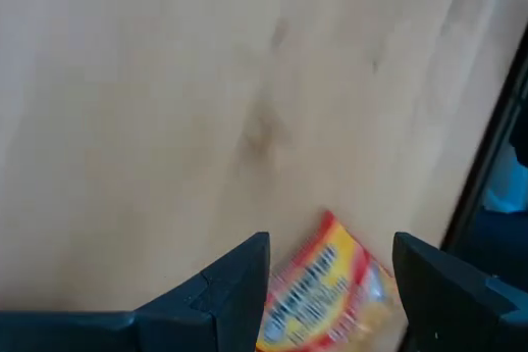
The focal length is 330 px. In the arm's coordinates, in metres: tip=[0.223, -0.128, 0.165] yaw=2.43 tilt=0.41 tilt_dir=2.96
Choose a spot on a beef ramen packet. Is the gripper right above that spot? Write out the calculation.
Beef ramen packet: pixel (331, 302)
Going straight down, the gripper lands at: (238, 181)
Gap right in the picture ≈ 0.071 m
Gap up in the picture ≈ -0.104 m
Picture right, in the arm's axes = (cos(yaw), sin(yaw)) = (cos(2.43), sin(2.43)) = (-0.757, 0.653)
Picture up, in the arm's axes = (-sin(yaw), cos(yaw)) = (-0.653, -0.757)
Move = gap right × picture right + gap up × picture up = 0.071 × (-0.757, 0.653) + (-0.104) × (-0.653, -0.757) = (0.014, 0.125) m
Goal = tip + move = (0.223, -0.128) + (0.014, 0.125) = (0.237, -0.003) m
Distance to move = √(0.014² + 0.125²) = 0.126 m
Lined up (within 0.02 m)? 0.126 ≥ 0.02, so no
